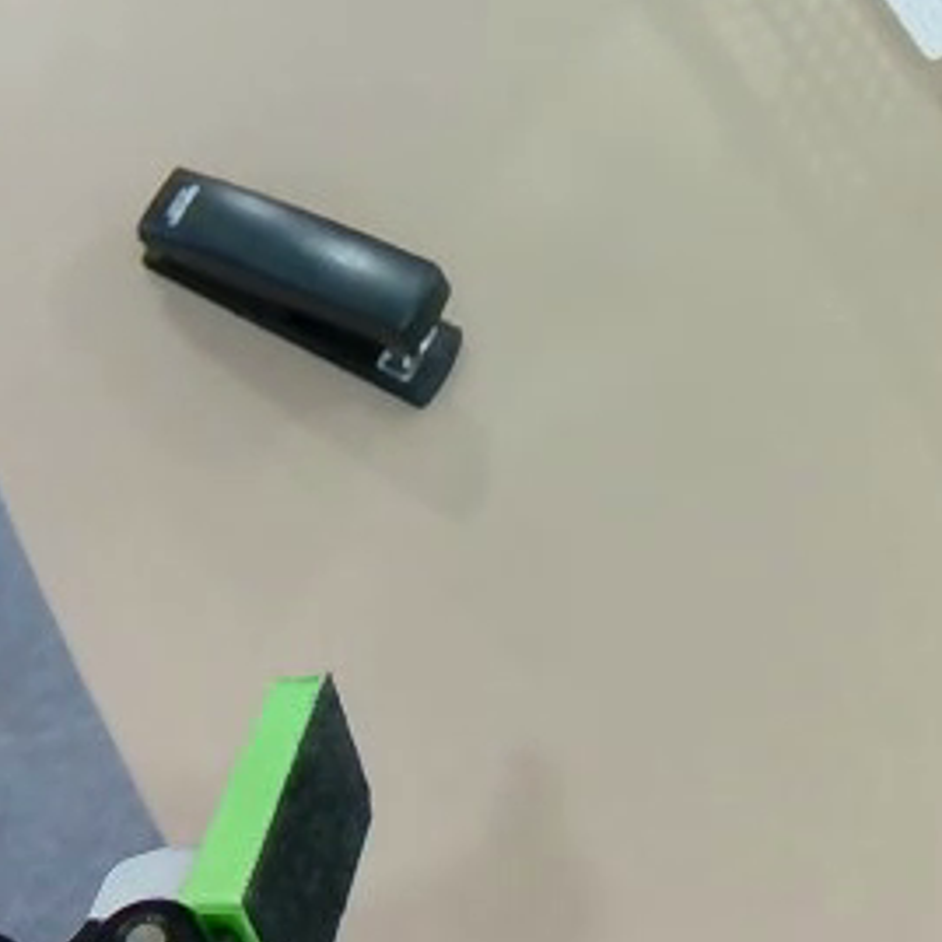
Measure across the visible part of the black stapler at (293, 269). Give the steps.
True size ≈ 12.0 cm
Edges: (155, 200), (455, 350)
Apparent size = √((455 - 155)² + (350 - 200)²) = 335 px
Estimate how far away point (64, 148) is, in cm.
46.6
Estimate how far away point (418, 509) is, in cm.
44.2
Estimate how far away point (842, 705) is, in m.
0.442
